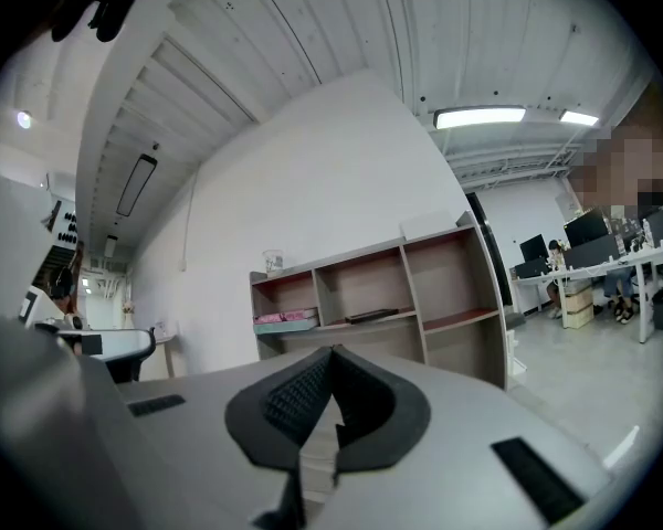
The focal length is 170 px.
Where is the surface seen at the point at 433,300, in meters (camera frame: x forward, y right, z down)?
(0.532, 0.360, 0.126)

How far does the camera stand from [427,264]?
560 mm

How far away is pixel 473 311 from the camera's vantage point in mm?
444

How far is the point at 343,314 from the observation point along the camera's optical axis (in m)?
0.639

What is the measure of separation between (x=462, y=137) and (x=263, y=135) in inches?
90.67

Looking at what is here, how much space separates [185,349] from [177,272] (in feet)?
2.377

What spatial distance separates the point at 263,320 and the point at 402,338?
0.517m

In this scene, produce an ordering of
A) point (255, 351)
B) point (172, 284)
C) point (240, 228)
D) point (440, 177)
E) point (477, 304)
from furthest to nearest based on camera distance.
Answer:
point (172, 284) → point (240, 228) → point (255, 351) → point (440, 177) → point (477, 304)

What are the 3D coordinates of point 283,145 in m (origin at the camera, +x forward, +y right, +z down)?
(0.967, -0.321, -0.814)

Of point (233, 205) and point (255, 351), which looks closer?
point (255, 351)

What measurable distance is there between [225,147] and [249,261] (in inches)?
55.69

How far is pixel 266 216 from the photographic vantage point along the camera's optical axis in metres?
0.882

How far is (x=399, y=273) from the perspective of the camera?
0.591 m

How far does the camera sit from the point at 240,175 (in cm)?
108.8

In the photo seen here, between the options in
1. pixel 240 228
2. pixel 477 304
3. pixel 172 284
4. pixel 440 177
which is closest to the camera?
pixel 477 304

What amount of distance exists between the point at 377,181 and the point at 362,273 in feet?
1.349

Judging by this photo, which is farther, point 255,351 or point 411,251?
point 255,351

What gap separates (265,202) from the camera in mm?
909

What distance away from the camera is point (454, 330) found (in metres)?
0.487

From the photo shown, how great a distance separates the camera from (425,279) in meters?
0.553

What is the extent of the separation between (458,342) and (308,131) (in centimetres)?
134.4

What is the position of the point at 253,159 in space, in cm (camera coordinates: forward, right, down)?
(106.3, -57.9, -79.5)

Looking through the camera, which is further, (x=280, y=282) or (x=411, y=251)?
(x=280, y=282)
